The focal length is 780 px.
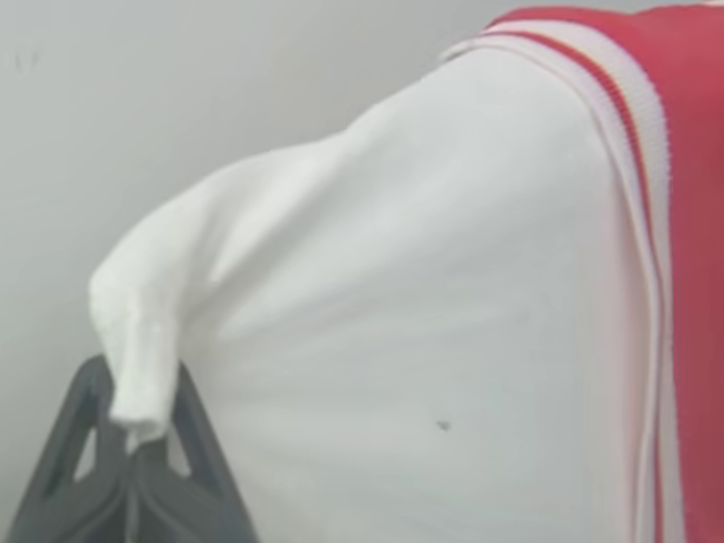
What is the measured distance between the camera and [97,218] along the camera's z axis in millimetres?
561

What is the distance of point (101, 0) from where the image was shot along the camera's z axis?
508mm

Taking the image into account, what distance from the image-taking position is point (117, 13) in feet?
1.690

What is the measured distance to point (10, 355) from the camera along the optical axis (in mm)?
572

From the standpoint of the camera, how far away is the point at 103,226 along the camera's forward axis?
1.852 feet

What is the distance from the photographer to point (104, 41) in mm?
517

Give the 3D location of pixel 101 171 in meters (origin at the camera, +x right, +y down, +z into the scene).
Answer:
(-0.190, -0.076, 0.551)

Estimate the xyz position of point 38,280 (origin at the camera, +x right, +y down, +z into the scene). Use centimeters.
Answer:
(-24.5, 0.5, 55.9)

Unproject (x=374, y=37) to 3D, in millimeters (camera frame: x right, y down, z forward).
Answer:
(6, -175, 610)

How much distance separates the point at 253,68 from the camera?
1.881 feet

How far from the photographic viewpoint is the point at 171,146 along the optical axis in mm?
567

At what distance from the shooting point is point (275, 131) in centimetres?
60.1
